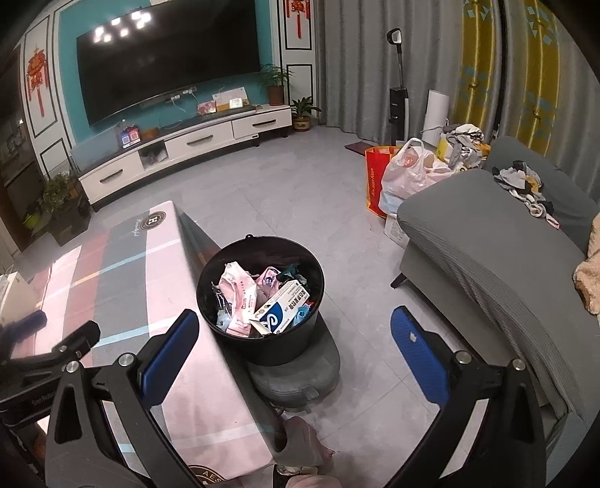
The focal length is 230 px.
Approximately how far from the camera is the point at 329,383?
422 millimetres

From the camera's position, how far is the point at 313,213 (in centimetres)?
123.6

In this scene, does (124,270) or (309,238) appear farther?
(309,238)

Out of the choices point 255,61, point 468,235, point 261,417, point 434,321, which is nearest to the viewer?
point 261,417

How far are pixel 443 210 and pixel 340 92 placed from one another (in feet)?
6.96

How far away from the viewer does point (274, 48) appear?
1.69 meters

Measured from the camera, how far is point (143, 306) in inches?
13.97

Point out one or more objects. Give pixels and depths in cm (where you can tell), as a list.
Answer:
- white TV cabinet (188, 146): 165.7 cm
- grey sofa (499, 255)

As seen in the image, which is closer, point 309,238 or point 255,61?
point 309,238

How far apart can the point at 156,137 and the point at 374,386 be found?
2.09 meters

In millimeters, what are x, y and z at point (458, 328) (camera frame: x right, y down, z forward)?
(520, 272, 575)

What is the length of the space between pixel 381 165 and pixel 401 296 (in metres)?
0.62

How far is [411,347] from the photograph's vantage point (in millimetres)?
83

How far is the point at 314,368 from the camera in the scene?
0.43 meters

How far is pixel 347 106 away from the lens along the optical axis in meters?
2.08

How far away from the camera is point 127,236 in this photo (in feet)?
1.66

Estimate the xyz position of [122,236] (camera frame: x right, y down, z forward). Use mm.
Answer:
(-487, -22, 508)

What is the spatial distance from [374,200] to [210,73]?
1.79m
